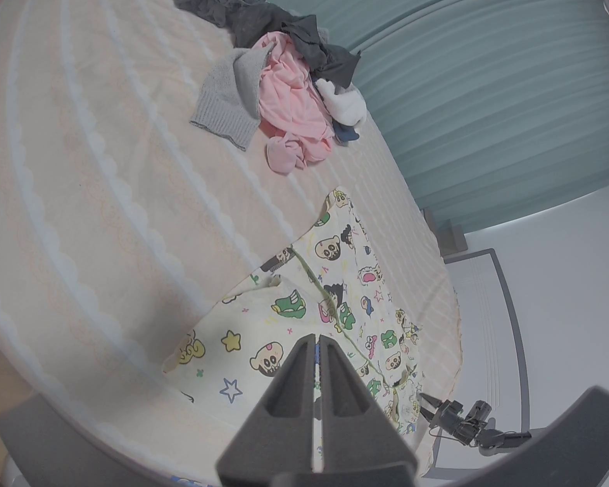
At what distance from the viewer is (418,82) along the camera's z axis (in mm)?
961

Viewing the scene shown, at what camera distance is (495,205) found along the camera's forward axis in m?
1.223

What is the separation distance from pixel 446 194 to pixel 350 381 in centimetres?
183.5

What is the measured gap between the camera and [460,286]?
117.0 centimetres

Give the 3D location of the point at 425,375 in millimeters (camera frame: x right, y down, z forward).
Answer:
(411, 467, 554)

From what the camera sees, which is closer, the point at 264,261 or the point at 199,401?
the point at 199,401

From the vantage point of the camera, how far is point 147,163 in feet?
0.542

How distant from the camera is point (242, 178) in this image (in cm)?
25.6

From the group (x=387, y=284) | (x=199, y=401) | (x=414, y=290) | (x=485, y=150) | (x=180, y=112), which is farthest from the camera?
(x=485, y=150)

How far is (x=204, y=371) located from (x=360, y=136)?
82.4 centimetres

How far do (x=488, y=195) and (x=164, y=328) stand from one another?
77.64 inches

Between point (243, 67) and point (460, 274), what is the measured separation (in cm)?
168.5

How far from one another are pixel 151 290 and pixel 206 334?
0.064 m

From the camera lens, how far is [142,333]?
13.4cm

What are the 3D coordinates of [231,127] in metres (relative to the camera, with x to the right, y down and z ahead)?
(-0.105, -0.162, 0.249)

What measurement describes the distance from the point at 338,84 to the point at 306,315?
1.421 ft

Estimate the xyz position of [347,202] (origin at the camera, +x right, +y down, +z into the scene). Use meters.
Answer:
(0.096, -0.092, 0.438)

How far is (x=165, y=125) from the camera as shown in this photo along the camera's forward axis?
18.4 centimetres

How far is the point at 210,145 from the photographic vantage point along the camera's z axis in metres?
0.228

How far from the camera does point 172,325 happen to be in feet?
0.507

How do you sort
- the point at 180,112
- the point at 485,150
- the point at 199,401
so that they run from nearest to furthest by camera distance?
the point at 199,401
the point at 180,112
the point at 485,150

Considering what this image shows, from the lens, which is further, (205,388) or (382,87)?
(382,87)

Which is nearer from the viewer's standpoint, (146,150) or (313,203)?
(146,150)
